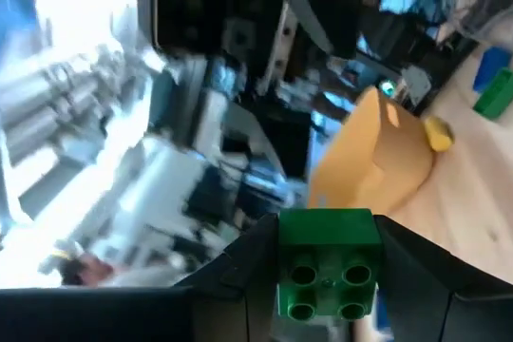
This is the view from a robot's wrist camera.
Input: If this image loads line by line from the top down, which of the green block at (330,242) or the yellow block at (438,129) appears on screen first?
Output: The yellow block
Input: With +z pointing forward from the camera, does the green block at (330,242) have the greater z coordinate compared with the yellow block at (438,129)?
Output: No
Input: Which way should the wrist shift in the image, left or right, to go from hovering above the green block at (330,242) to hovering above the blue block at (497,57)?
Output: Right
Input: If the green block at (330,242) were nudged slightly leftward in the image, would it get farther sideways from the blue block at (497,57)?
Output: Yes
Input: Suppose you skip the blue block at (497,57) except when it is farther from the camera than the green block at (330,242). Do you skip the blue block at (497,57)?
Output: No
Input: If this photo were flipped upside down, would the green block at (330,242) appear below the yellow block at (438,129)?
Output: No
